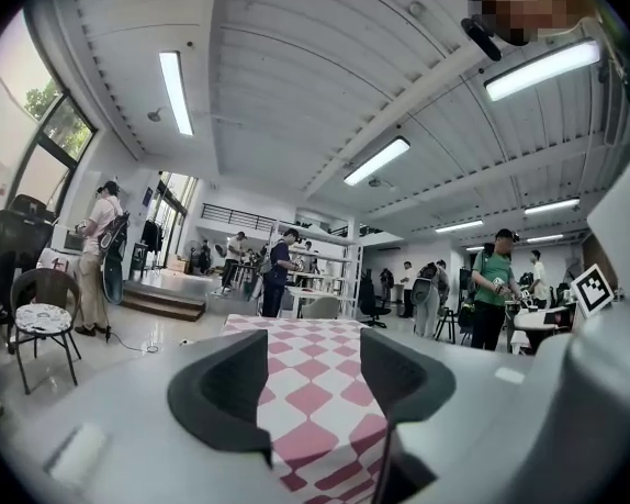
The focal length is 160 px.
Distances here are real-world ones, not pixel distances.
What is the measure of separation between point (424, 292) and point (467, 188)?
6.758 feet

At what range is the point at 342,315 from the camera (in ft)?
12.380

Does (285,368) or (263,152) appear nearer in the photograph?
(285,368)

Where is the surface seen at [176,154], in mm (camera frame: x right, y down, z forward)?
(-2757, -1927, 2421)

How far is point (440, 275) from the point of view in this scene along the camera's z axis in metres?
2.484

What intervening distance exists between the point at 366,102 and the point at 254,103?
4.412ft

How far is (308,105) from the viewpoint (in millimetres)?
1591

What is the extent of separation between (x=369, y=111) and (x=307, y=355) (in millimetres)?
2345

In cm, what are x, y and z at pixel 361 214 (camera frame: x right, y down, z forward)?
(128.6, -103.5, 440.8)

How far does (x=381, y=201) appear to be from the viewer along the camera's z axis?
3740 mm

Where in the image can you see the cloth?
[314, 413]

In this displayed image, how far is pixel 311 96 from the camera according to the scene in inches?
57.06

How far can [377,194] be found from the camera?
136.86 inches

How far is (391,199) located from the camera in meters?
3.533

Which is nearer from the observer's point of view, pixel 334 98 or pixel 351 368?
pixel 351 368

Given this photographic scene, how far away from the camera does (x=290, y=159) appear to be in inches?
106.45

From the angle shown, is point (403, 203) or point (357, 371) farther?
point (403, 203)

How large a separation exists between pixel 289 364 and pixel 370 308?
3.484 metres
